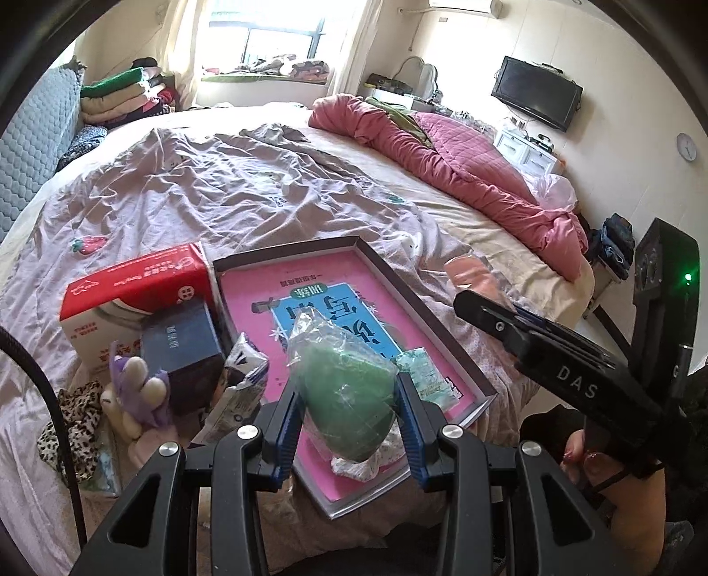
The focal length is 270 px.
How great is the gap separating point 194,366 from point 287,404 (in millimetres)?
139

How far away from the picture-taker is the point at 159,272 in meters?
0.21

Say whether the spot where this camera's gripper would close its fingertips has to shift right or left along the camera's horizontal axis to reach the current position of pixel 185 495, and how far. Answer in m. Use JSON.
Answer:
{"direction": "left", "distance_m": 0.047}

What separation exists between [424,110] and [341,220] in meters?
2.59

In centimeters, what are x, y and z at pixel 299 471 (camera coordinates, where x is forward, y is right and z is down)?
(18.3, -4.0, 12.6)

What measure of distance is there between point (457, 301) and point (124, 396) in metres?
0.25

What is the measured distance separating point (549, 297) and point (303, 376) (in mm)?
637

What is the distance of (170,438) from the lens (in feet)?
0.54

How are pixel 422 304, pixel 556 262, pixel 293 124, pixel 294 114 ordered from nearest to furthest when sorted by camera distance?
pixel 422 304
pixel 556 262
pixel 293 124
pixel 294 114

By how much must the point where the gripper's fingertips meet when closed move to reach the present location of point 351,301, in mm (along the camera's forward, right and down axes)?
(218, 0, -45)

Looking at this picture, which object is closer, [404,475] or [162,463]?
[162,463]

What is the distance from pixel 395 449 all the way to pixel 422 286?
0.815 ft

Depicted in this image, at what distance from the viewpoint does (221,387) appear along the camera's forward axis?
0.635ft

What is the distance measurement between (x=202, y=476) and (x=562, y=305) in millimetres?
734

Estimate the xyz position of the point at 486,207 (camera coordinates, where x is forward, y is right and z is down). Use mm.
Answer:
(718, 415, -315)

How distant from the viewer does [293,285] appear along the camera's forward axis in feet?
1.12

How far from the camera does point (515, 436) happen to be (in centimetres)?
31.7

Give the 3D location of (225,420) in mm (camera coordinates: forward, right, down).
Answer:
(189, -101, 89)

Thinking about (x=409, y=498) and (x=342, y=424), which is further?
(x=409, y=498)

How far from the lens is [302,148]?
0.66 m

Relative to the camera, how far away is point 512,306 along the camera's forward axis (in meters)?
0.17

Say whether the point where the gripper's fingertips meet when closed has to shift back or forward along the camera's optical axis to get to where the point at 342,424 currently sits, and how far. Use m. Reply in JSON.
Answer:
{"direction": "back", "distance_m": 0.038}

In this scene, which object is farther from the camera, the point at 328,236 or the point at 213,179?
the point at 213,179

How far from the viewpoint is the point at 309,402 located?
9.5cm

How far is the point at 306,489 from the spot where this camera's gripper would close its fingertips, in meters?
0.12

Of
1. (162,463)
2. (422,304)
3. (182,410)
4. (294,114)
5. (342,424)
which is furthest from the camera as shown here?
(294,114)

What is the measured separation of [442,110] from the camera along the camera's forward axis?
2113 mm
